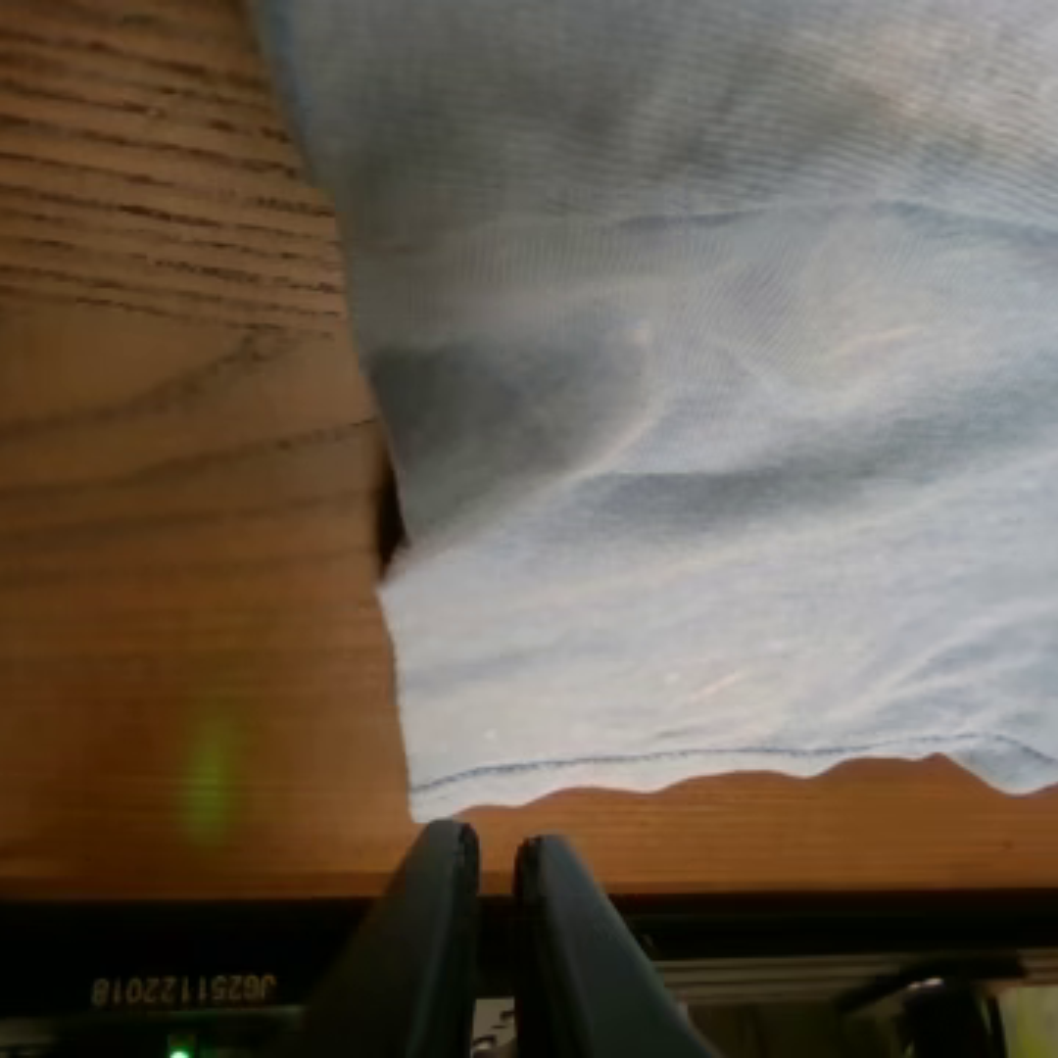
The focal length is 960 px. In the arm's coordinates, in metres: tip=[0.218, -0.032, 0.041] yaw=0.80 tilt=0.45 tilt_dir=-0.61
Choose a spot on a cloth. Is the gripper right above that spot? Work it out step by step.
Cloth: at (894, 307)
Going straight down, the gripper lands at: (468, 474)
Offset right in the picture ≈ 0.050 m
Offset up in the picture ≈ 0.026 m
Picture right, in the arm's axes = (cos(yaw), sin(yaw)) = (cos(0.80), sin(0.80)) = (0.697, 0.717)
Picture up, in the arm's axes = (-sin(yaw), cos(yaw)) = (-0.717, 0.697)
Move = offset right × picture right + offset up × picture up = 0.050 × (0.697, 0.717) + 0.026 × (-0.717, 0.697) = (0.016, 0.054) m
Target = tip + move = (0.218, -0.032) + (0.016, 0.054) = (0.234, 0.022) m
Distance to move = √(0.016² + 0.054²) = 0.056 m
Lined up (within 0.02 m)? 0.056 ≥ 0.02, so no
